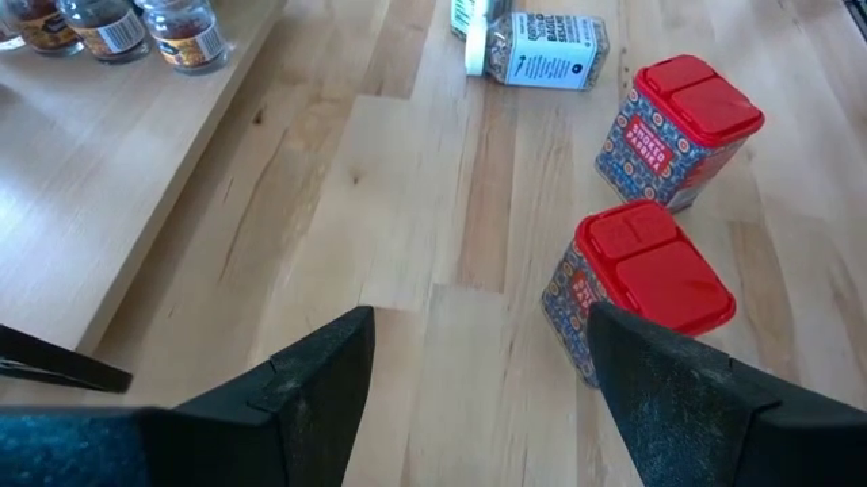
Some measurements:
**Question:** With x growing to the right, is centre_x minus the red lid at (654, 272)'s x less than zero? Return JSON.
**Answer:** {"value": "yes"}

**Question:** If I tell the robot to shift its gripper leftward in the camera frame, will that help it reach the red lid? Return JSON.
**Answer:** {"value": "no"}

